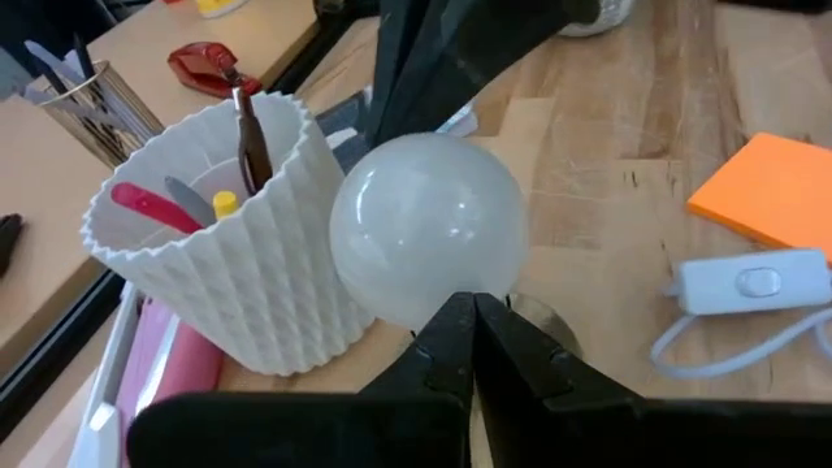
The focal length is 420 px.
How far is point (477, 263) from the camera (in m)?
0.112
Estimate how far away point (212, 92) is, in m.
0.548
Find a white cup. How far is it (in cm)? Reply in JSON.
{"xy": [241, 265], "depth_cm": 17.6}
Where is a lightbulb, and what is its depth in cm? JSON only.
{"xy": [427, 233], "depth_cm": 10.9}
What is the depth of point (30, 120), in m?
0.726
